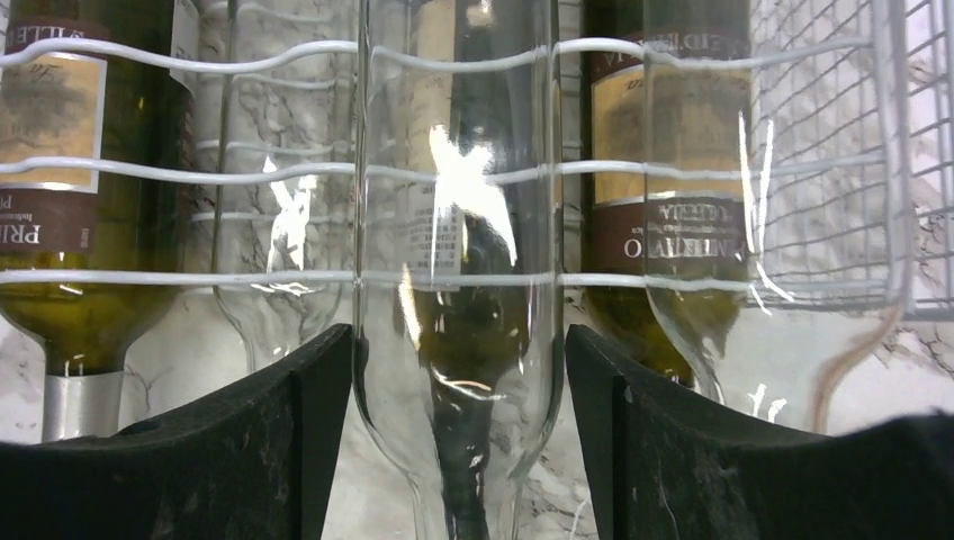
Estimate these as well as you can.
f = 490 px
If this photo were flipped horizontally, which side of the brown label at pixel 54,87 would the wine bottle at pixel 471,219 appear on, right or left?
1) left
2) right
1) left
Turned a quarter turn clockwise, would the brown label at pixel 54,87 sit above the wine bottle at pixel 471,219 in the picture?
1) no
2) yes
2) yes
